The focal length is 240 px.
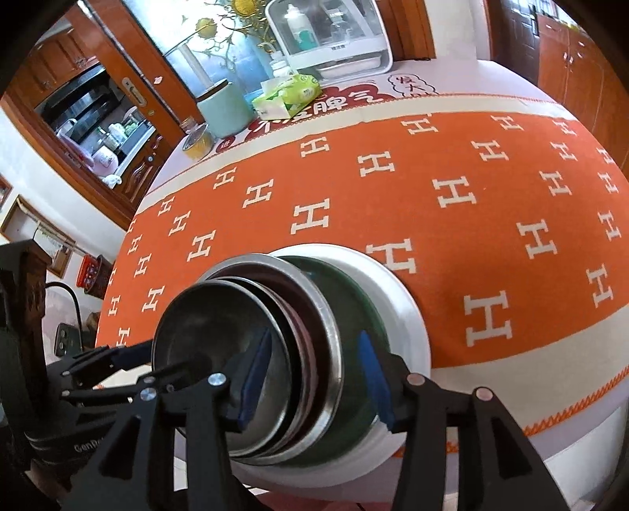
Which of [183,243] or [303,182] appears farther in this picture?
[183,243]

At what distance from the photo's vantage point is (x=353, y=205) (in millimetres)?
265

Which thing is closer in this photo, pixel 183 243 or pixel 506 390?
pixel 506 390

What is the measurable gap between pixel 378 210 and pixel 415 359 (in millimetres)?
160

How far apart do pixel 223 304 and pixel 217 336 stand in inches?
0.86

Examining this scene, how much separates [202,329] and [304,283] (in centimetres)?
7.5

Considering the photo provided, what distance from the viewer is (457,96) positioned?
0.31 m

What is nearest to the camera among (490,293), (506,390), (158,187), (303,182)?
(506,390)

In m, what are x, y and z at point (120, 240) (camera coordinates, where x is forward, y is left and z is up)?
(1.118, 1.209, 0.189)

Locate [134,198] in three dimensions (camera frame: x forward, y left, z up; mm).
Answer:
(1130, 1127, 449)

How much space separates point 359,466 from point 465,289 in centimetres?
17.1

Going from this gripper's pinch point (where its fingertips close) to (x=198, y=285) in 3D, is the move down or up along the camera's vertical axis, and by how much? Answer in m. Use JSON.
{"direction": "up", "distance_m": 0.027}

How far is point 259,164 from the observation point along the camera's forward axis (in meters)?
0.38

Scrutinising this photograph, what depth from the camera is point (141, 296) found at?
1.095ft

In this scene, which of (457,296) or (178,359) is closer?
(178,359)

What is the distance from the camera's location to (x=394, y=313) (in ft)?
0.59

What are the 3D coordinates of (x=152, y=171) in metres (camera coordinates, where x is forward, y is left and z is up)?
(1.281, 1.133, 0.687)

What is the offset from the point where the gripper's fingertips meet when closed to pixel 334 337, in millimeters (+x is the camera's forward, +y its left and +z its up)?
(-3, -9, 0)

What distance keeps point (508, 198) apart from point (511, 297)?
0.12m

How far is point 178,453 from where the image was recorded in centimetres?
19.1

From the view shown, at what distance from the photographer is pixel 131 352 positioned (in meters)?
0.14

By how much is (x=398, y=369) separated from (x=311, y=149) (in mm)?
351

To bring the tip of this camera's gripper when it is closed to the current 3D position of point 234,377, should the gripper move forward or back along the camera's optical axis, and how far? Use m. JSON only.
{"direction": "back", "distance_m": 0.052}

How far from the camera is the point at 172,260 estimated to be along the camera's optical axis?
340mm

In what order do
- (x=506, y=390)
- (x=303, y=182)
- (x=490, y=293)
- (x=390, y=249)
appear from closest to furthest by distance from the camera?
(x=506, y=390) → (x=490, y=293) → (x=390, y=249) → (x=303, y=182)

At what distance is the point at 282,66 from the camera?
443 mm

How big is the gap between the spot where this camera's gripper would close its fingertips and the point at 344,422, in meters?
0.07
